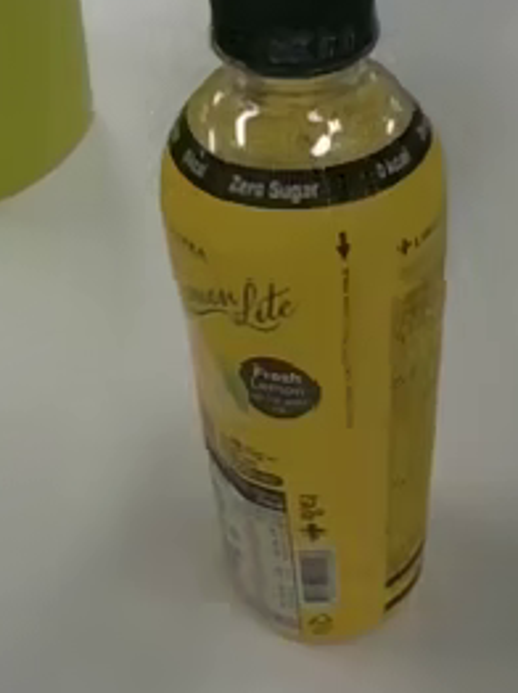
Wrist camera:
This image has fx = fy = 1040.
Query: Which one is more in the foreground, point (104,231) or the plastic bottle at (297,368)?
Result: Looks like the plastic bottle at (297,368).
